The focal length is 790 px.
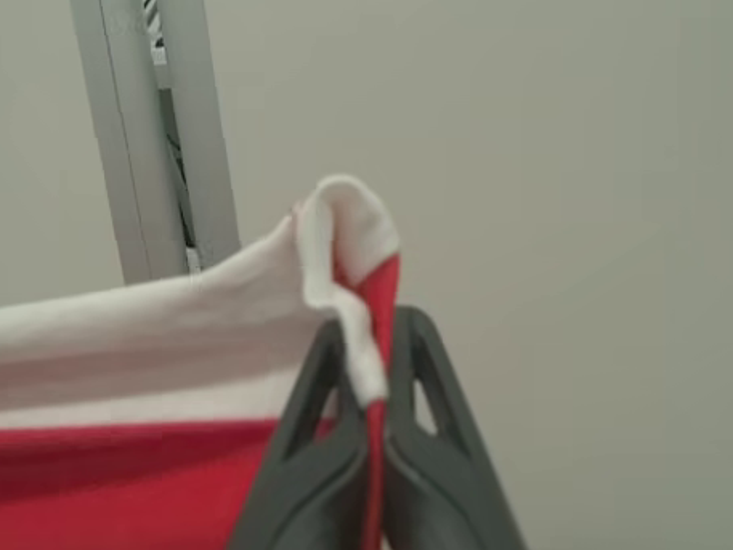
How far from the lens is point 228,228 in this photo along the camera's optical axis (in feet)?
1.61

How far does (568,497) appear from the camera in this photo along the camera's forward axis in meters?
0.48

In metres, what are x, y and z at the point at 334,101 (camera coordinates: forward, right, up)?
(0.455, -0.020, 0.100)

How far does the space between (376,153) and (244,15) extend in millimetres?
111

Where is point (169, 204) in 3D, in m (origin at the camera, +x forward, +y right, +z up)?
(0.494, -0.124, 0.044)

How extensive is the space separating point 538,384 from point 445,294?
0.249 feet

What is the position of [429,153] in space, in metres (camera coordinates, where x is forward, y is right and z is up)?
(0.448, 0.034, 0.069)

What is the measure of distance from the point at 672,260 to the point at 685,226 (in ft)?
0.06

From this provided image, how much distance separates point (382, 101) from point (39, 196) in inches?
9.36

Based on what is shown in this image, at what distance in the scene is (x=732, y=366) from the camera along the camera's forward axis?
432 millimetres

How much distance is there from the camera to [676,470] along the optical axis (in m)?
0.46

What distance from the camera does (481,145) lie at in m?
0.44

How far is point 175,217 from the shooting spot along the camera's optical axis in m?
0.49

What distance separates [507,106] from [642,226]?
98 millimetres

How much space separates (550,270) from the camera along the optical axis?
0.45 metres

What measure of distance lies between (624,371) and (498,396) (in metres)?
0.07

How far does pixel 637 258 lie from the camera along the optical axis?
432 mm

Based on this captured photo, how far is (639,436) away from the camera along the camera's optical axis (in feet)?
1.50
